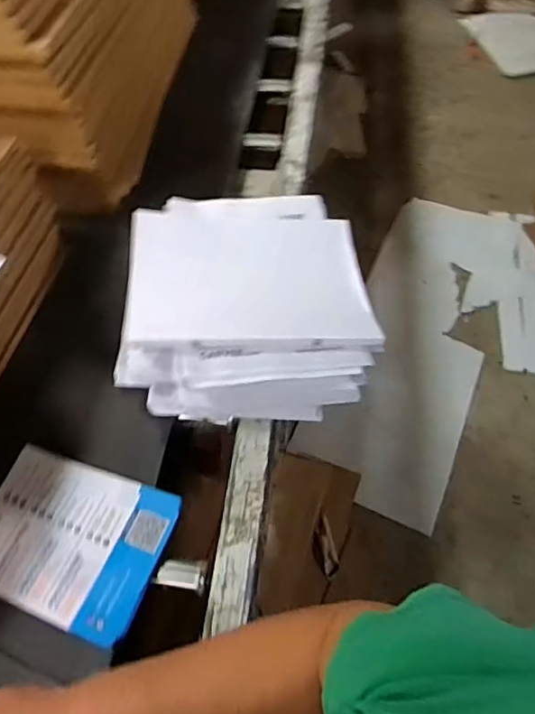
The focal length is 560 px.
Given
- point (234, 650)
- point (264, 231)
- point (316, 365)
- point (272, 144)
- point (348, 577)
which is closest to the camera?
point (234, 650)

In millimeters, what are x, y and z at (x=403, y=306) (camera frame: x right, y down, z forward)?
(494, -192, 2063)

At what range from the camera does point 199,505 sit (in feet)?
2.98

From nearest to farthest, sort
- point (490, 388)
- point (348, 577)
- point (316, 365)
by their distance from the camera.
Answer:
point (316, 365) → point (348, 577) → point (490, 388)

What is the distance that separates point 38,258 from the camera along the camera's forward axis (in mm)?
831

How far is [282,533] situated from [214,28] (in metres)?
1.18

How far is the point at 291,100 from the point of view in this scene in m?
1.19

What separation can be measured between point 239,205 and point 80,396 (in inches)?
13.41

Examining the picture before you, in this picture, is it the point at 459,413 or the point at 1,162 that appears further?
the point at 459,413

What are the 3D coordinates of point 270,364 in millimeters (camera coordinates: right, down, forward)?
(2, 6, 649)

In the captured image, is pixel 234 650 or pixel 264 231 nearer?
pixel 234 650

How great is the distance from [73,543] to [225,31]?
1.22 meters

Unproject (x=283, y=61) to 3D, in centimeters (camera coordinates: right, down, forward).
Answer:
(4.9, -90.7, 166.1)

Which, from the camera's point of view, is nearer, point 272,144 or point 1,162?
point 1,162

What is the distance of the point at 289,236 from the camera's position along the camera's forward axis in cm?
76.3

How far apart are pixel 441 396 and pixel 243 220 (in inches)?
44.94

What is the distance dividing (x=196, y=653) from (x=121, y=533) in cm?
24.9

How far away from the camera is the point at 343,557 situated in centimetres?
99.2

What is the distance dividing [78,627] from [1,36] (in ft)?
2.15

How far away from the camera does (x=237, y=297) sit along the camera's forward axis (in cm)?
76.0

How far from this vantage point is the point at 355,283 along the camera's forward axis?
70.6 centimetres

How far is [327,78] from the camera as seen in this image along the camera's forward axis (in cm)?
243.9

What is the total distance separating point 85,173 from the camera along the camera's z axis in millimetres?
866
